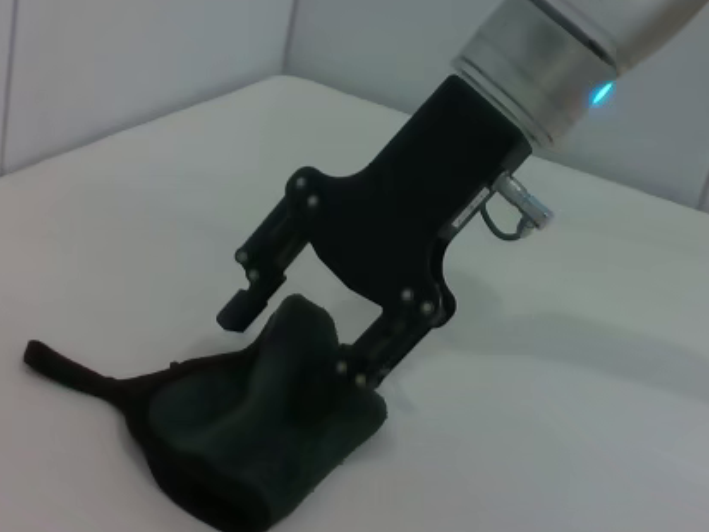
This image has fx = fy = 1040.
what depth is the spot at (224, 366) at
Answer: The depth is 18.4 in.
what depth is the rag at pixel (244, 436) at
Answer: The depth is 16.4 in.
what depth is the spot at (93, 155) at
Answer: The depth is 26.7 in.
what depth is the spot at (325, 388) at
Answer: The depth is 17.9 in.
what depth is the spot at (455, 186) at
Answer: The depth is 16.4 in.
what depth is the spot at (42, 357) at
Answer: The depth is 18.2 in.
